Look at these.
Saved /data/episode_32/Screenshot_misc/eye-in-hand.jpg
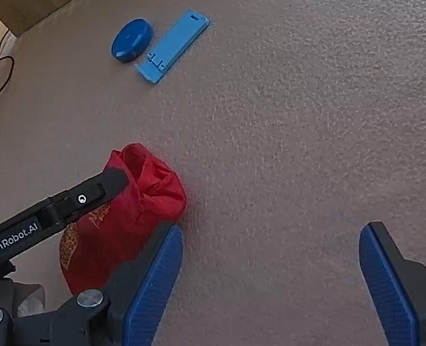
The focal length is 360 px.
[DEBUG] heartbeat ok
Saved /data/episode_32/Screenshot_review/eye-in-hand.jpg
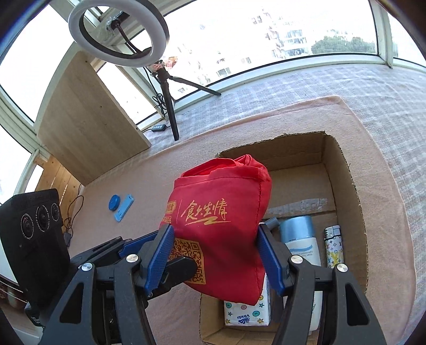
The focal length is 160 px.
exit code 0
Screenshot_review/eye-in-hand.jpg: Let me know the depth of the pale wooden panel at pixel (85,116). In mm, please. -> 385
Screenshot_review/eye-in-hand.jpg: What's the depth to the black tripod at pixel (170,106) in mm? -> 380
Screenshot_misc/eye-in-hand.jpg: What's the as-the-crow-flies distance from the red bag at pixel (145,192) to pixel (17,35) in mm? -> 639
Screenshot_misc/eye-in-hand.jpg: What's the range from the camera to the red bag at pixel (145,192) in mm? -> 233
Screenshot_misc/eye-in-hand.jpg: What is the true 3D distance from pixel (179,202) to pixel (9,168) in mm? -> 337
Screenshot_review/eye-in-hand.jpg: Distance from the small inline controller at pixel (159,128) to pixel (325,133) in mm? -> 478
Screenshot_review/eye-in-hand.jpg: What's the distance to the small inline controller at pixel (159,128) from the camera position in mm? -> 501
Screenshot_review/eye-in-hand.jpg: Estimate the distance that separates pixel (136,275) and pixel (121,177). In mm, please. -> 506
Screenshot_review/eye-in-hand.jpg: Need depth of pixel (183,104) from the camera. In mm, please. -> 498
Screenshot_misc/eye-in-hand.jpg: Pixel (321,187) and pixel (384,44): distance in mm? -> 106
